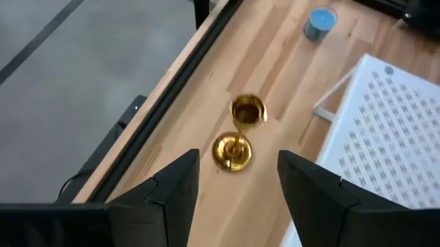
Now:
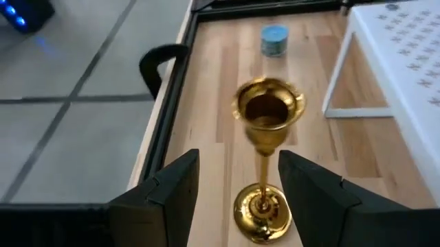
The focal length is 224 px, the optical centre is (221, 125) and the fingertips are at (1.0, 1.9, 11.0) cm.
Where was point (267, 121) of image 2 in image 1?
[246, 114]
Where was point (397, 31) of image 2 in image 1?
[373, 91]
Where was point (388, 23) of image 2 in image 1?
[373, 81]
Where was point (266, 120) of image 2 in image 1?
[246, 113]
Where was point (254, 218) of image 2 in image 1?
[224, 153]
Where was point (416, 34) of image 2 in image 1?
[381, 100]
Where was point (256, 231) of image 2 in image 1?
[222, 161]
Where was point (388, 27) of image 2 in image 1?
[371, 85]
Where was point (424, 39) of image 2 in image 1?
[382, 107]
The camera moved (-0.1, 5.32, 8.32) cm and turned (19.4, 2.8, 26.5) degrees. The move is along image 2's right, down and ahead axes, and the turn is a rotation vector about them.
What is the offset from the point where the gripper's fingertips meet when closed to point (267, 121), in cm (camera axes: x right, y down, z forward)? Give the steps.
Same point in image 1: (246, 114)
Lens distortion: small
Corrected for the turn = (246, 114) rotated by (-19.4, -2.8, -26.5) degrees = (246, 181)
Disparity in y = 181 - 121 = 60 px
Pixels from centre = 181 - 125 = 56 px
Depth = (focal length · move down - pixels from centre · move ahead) / disparity = (224 · 5.32 - 56 · 8.32) / 60 = (1191.68 - 465.92) / 60 = 725.76 / 60 = 12.1 cm
Right of the camera = (x - centre x) · depth / focal length = (267 - 221) · 12.1 / 224 = 2.5 cm
Down from the camera = (y - centre y) · depth / focal length = (121 - 125) · 12.1 / 224 = -0.2 cm
Offset = (right, down, depth) - fingertips = (2.5, -0.2, 12.1) - (1.0, 1.9, 11.0) = (1.5, -2.1, 1.1) cm
Between the fingers? no
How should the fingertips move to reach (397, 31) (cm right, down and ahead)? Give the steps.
Same point in image 1: (373, 91)
Lens distortion: small
Corrected for the turn = (373, 91) rotated by (-19.4, -2.8, -26.5) degrees = (340, 107)
Disparity in y = 107 - 31 = 76 px
Pixels from centre = 107 - 125 = -18 px
Depth = (focal length · move down - pixels from centre · move ahead) / disparity = (224 · 5.32 - (-18) · 8.32) / 76 = (1191.68 - (-149.76)) / 76 = 1341.44 / 76 = 17.7 cm
Right of the camera ≈ 14.1 cm
Down from the camera ≈ -7.5 cm
Offset = (right, down, depth) - fingertips = (14.1, -7.5, 17.7) - (1.0, 1.9, 11.0) = (13.1, -9.4, 6.7) cm
Between the fingers? no
